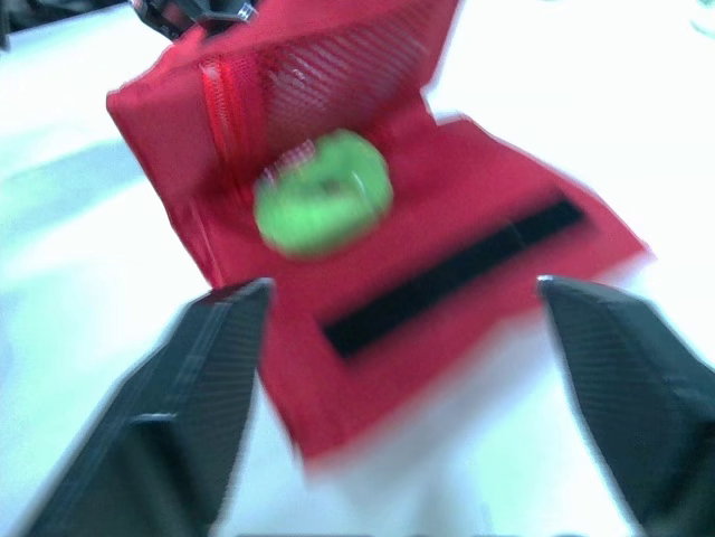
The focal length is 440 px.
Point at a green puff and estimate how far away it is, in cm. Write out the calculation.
Position in the image: (326, 201)
Endpoints: (268, 243), (381, 155)
Apparent size = √((381 − 268)² + (243 − 155)²) = 143 px
Actual size ≈ 6.9 cm
Depth = focal length × actual size / apparent size = 440 × 6.9 / 143 = 21.2 cm
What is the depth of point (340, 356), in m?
0.151
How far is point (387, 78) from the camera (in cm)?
21.0
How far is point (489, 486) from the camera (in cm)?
14.9
